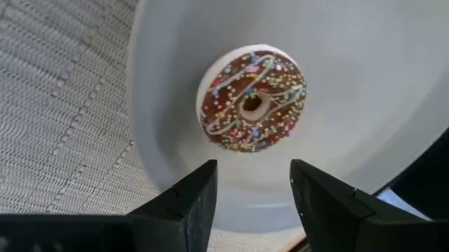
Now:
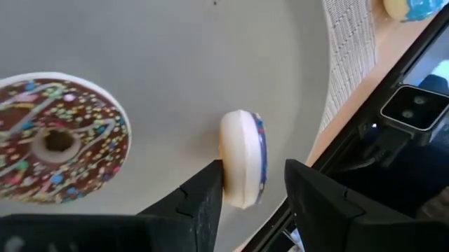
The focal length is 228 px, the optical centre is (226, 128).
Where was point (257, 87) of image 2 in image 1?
[415, 44]
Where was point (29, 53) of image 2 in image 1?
[242, 29]
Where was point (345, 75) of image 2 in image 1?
out of view
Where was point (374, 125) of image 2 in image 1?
out of view
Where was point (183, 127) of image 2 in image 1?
[336, 88]
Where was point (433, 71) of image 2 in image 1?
out of view
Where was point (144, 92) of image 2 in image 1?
[314, 57]
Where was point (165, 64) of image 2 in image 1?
[337, 27]
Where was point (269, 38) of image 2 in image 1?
out of view
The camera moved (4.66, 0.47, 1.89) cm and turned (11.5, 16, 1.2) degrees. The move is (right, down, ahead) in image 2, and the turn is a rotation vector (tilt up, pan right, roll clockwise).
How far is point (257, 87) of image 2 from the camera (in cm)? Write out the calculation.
Match in image 1: (415, 44)
Lens distortion: small
Without the rotation = (415, 44) rotated by (-11.5, -16, -1.2) degrees = (319, 99)
Disparity in x = 319 - 257 = 62 px
Pixels from centre = 319 - 226 = 93 px
Depth = (focal length * move right - pixels from centre * move ahead) / disparity = (228 * 4.66 - 93 * 1.89) / 62 = (1062.48 - 175.77) / 62 = 886.71 / 62 = 14.3 cm
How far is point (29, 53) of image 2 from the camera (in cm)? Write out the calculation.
Match in image 1: (242, 29)
Lens distortion: small
Without the rotation = (242, 29) rotated by (-11.5, -16, -1.2) degrees = (177, 79)
Disparity in x = 177 - 29 = 148 px
Pixels from centre = 177 - 226 = -49 px
Depth = (focal length * move right - pixels from centre * move ahead) / disparity = (228 * 4.66 - (-49) * 1.89) / 148 = (1062.48 - (-92.61)) / 148 = 1155.09 / 148 = 7.8 cm
